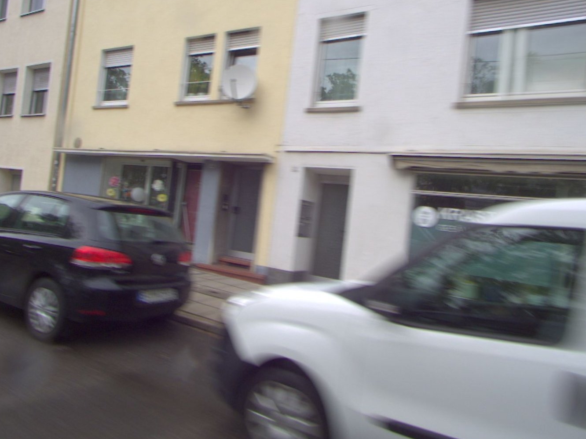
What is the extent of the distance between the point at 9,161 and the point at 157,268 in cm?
1140

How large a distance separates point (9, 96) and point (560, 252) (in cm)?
1674

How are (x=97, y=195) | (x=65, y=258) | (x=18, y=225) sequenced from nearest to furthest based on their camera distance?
(x=65, y=258), (x=18, y=225), (x=97, y=195)

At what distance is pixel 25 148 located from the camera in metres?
12.7

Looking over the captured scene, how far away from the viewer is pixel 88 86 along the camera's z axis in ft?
38.3

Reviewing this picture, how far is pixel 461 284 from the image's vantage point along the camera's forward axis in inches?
89.5

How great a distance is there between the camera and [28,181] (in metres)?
12.5

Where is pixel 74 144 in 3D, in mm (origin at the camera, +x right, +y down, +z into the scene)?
(-6066, -1992, 11801)

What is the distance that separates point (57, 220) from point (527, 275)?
4682 millimetres

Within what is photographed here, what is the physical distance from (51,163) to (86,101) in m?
1.99

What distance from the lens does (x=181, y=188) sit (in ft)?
33.9

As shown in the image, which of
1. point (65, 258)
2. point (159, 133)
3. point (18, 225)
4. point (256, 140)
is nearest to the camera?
point (65, 258)

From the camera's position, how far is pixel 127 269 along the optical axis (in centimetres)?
436

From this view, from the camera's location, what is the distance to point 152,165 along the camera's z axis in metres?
11.0

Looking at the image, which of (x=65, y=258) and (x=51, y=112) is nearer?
(x=65, y=258)

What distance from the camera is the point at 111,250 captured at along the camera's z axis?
429 cm

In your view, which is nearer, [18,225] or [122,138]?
[18,225]

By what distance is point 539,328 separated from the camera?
3.43 metres

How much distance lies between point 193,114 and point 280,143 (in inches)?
96.8

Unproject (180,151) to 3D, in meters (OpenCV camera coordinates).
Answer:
(-2.63, -1.51, 9.96)

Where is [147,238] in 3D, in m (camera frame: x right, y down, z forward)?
(-1.74, 0.22, 5.09)

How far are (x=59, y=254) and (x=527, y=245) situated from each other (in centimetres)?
400

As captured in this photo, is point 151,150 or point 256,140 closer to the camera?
point 256,140
